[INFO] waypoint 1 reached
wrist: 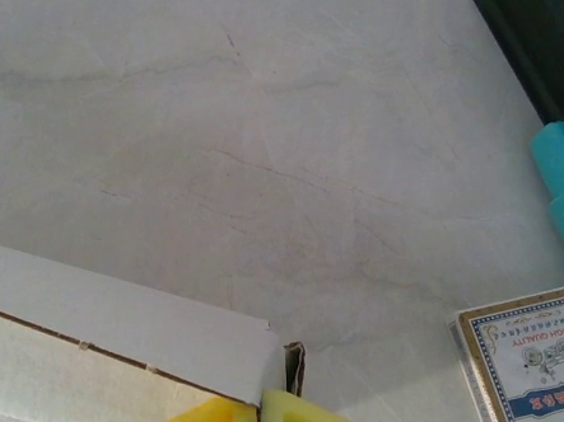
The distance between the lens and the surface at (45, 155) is 11 inches.
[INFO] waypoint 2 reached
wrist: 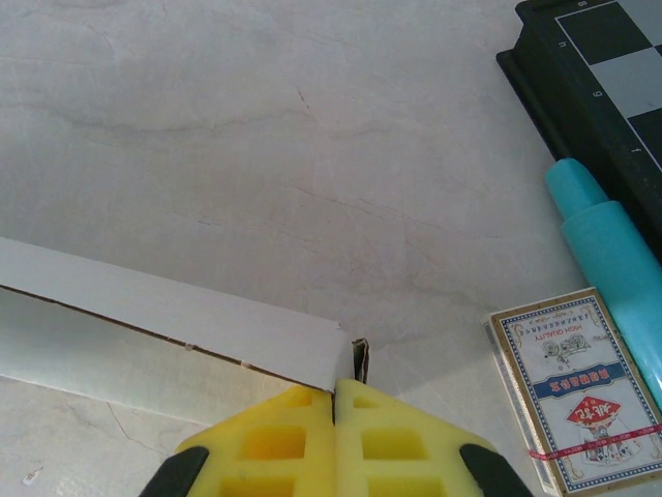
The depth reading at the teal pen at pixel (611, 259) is 8 inches.
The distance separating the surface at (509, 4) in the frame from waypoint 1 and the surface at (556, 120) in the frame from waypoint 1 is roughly 3 inches.
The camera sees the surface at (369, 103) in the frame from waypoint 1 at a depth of 11 inches.
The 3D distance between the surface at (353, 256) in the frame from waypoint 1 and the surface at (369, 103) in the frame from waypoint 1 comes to 3 inches.
